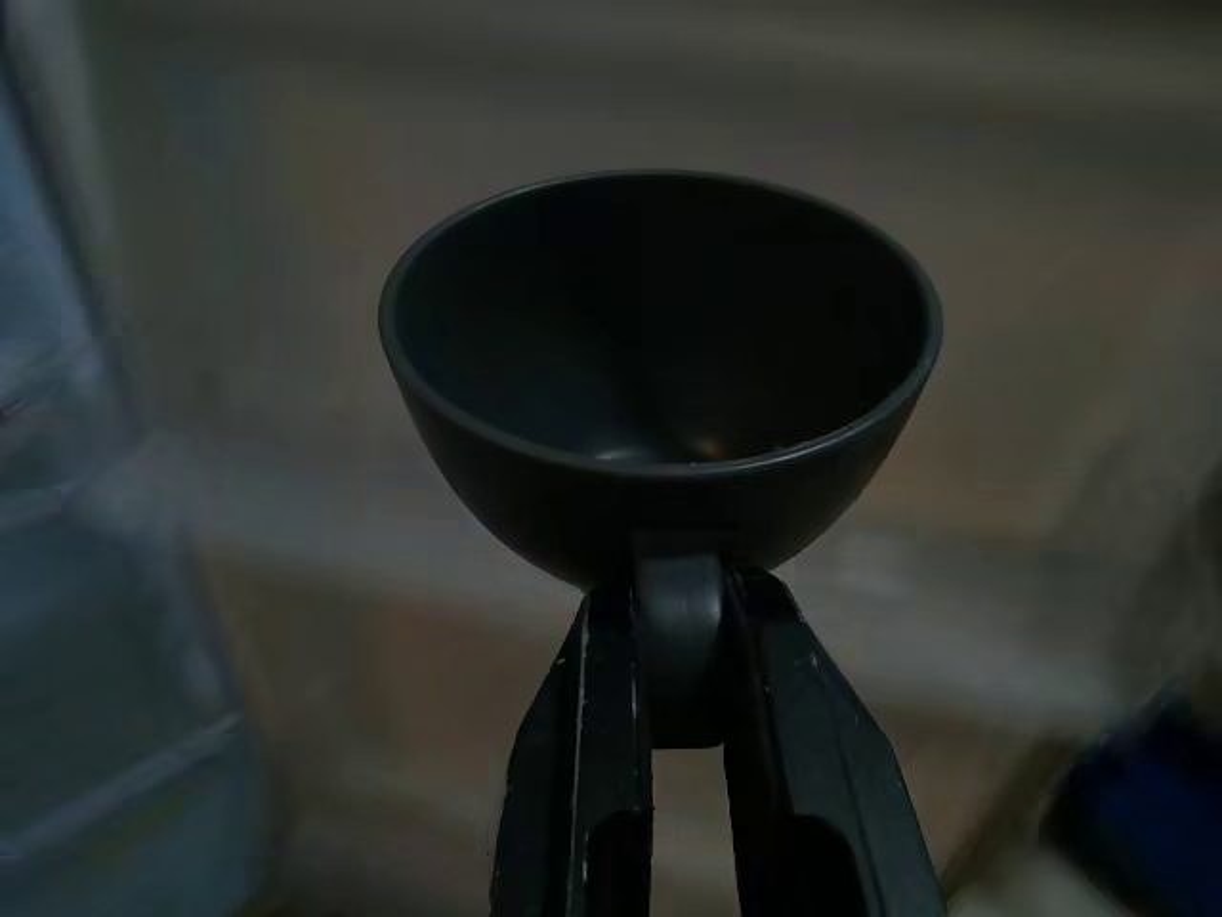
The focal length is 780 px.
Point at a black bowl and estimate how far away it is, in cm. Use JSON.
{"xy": [638, 358], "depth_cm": 17.0}
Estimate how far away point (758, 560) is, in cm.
10.5
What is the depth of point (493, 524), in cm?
11.2
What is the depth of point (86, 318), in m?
0.394
